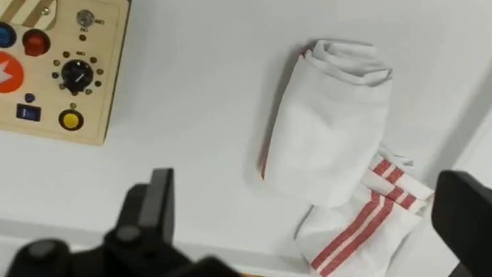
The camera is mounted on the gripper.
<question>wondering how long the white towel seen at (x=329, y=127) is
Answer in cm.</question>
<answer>17.2 cm or so.</answer>
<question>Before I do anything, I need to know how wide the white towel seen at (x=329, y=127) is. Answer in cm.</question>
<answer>Approximately 10.3 cm.</answer>
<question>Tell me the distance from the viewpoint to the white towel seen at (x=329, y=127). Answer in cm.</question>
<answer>I'd estimate 46.1 cm.</answer>
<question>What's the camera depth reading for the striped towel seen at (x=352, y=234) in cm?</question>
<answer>Its depth is about 56.6 cm.</answer>
